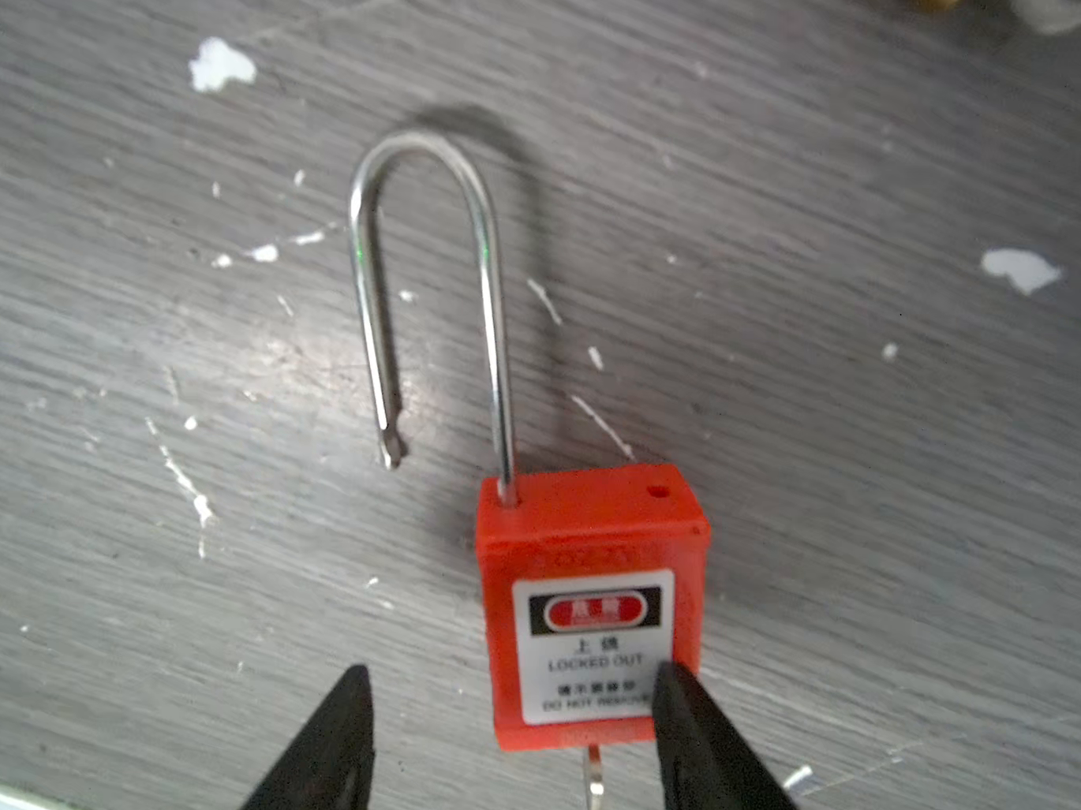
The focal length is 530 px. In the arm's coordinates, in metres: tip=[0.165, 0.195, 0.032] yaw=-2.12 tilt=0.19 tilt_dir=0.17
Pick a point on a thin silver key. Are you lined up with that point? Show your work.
Thin silver key: at (593, 782)
Going straight down, the gripper lands at: (512, 689)
Gap right in the picture: about 0.016 m
Gap up in the picture: about -0.038 m
Picture right, in the arm's axes = (cos(yaw), sin(yaw)) = (cos(-2.12), sin(-2.12)) = (-0.522, -0.853)
Picture up, in the arm's axes = (-sin(yaw), cos(yaw)) = (0.853, -0.522)
Move = gap right * picture right + gap up * picture up = 0.016 * (-0.522, -0.853) + (-0.038) * (0.853, -0.522) = (-0.041, 0.006) m
Target = tip + move = (0.165, 0.195) + (-0.041, 0.006) = (0.124, 0.201) m
Length of the move = sqrt((-0.041)^2 + 0.006^2) = 0.041 m
Lined up (within 0.02 m)? 0.041 >= 0.02, so no
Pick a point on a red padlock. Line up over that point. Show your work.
Red padlock: at (593, 606)
Going straight down, the gripper lands at: (512, 689)
Gap right in the picture: about 0.013 m
Gap up in the picture: about 0.016 m
Picture right, in the arm's axes = (cos(yaw), sin(yaw)) = (cos(-2.12), sin(-2.12)) = (-0.522, -0.853)
Picture up, in the arm's axes = (-sin(yaw), cos(yaw)) = (0.853, -0.522)
Move = gap right * picture right + gap up * picture up = 0.013 * (-0.522, -0.853) + 0.016 * (0.853, -0.522) = (0.007, -0.019) m
Target = tip + move = (0.165, 0.195) + (0.007, -0.019) = (0.172, 0.176) m
Length of the move = sqrt(0.007^2 + (-0.019)^2) = 0.02025 m
Already lined up (within 0.02 m)? 0.02025 >= 0.02, so no
